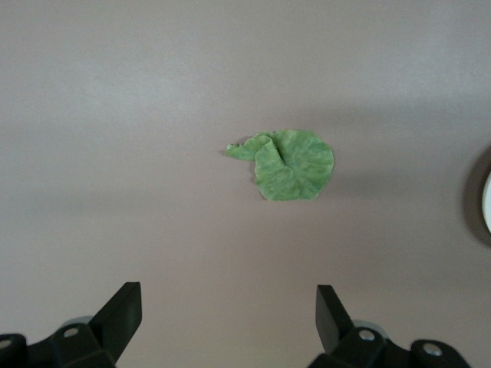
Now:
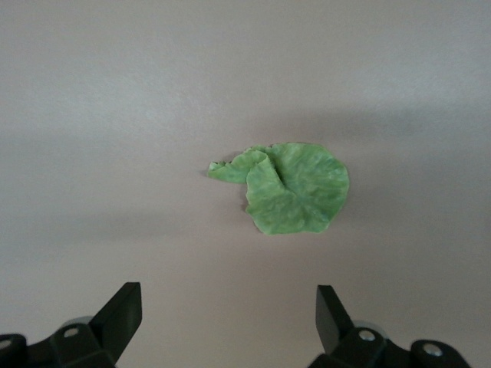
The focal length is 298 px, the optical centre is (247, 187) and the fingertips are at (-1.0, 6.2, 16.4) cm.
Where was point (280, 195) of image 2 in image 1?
[281, 170]
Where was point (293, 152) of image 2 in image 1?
[291, 137]
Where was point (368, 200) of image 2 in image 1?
[349, 175]
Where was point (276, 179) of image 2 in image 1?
[278, 157]
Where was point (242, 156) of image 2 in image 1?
[252, 140]
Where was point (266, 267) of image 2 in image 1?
[269, 227]
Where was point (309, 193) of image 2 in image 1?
[303, 169]
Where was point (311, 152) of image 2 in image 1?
[305, 137]
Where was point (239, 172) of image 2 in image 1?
[249, 151]
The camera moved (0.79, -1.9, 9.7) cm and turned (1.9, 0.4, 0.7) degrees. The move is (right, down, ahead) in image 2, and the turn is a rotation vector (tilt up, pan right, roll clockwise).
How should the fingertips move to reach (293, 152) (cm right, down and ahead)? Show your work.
Same point in image 1: (291, 137)
Lens distortion: small
With the camera's turn undone = (291, 137) rotated by (-1.9, -0.4, -0.7) degrees = (288, 147)
Parallax in x = 288 − 293 = -5 px, too small to triangulate
Depth ≈ 30.9 cm
Right of the camera = (x − centre x) × depth ÷ focal length = (293 − 247) × 30.9 ÷ 298 = 4.8 cm
Down from the camera = (y − centre y) × depth ÷ focal length = (152 − 187) × 30.9 ÷ 298 = -3.6 cm
Offset = (right, down, depth) − fingertips = (4.8, -3.6, 30.9) − (-1.0, 6.2, 16.4) = (5.8, -9.8, 14.5) cm
Would the fingertips close on that exact spot? no
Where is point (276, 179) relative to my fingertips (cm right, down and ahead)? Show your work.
Same point in image 1: (278, 157)
Lens distortion: small
With the camera's turn undone = (278, 157) rotated by (-1.9, -0.4, -0.7) degrees = (276, 167)
Parallax in y = 167 − 179 = -12 px
Pixels from centre = 167 − 187 = -20 px
Depth = (focal length × move down − pixels from centre × move ahead) ÷ parallax = (298 × (-1.9) − (-20) × 9.7) ÷ (-12) = (-566.2 − (-194)) ÷ (-12) = -372.2 ÷ (-12) = 31.0 cm
Right of the camera = (x − centre x) × depth ÷ focal length = (276 − 247) × 31.0 ÷ 298 = 3.0 cm
Down from the camera = (y − centre y) × depth ÷ focal length = (179 − 187) × 31.0 ÷ 298 = -0.8 cm
Offset = (right, down, depth) − fingertips = (3.0, -0.8, 31.0) − (-1.0, 6.2, 16.4) = (4.0, -7.0, 14.6) cm
Would the fingertips close on that exact spot? no
